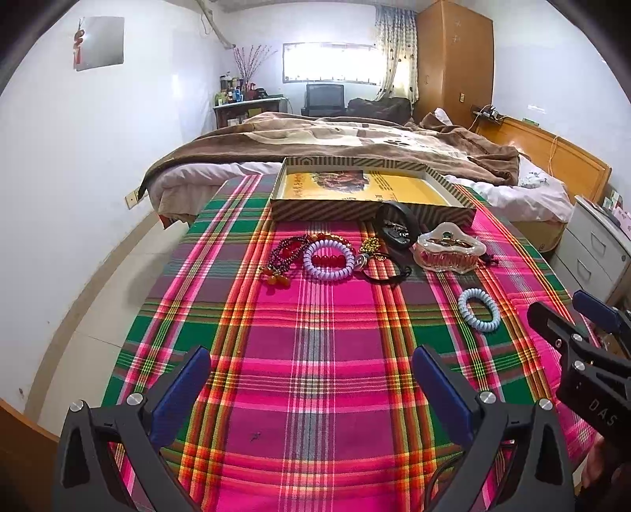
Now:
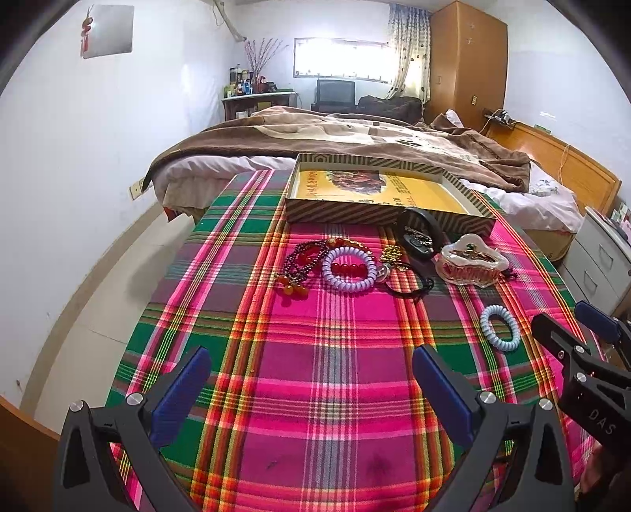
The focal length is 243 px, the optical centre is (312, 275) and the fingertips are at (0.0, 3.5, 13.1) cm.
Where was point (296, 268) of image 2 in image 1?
[279, 262]
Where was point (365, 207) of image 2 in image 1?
[347, 204]
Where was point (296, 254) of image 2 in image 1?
[280, 249]
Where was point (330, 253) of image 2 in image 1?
[311, 246]
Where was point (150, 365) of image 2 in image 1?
[147, 352]
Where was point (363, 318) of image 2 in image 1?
[341, 303]
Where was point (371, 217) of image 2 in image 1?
[353, 213]
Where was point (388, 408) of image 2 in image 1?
[364, 384]
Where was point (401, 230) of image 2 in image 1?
[380, 223]
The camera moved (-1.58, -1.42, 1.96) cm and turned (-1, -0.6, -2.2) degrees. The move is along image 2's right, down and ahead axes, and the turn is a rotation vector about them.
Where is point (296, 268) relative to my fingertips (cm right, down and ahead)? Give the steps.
Same point in image 1: (279, 262)
Lens distortion: small
With the camera's turn undone = (279, 262) rotated by (1, 0.6, 2.2) degrees = (282, 257)
Parallax in x = 282 - 296 = -14 px
Pixels from centre = 282 - 312 = -30 px
Depth = (focal length × move right - pixels from centre × move ahead) / parallax = (243 × (-1.58) - (-30) × 1.96) / (-14) = (-383.94 - (-58.8)) / (-14) = -325.14 / (-14) = 23.2 cm
Right of the camera = (x - centre x) × depth / focal length = (296 - 312) × 23.2 / 243 = -1.5 cm
Down from the camera = (y - centre y) × depth / focal length = (268 - 275) × 23.2 / 243 = -0.7 cm
From the fingertips = (right, down, depth) - fingertips = (-1.5, -0.7, 23.2) - (0.0, 3.5, 13.1) = (-1.5, -4.2, 10.1) cm
Would closing now pinch that exact spot? no
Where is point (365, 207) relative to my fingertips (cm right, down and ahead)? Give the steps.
Same point in image 1: (347, 204)
Lens distortion: too large to triangulate
Depth by eye ≈ 29.6 cm
Right of the camera ≈ 6.8 cm
Down from the camera ≈ -8.6 cm
From the fingertips = (right, down, depth) - fingertips = (6.8, -8.6, 29.6) - (0.0, 3.5, 13.1) = (6.8, -12.1, 16.5) cm
Would closing now pinch that exact spot? no
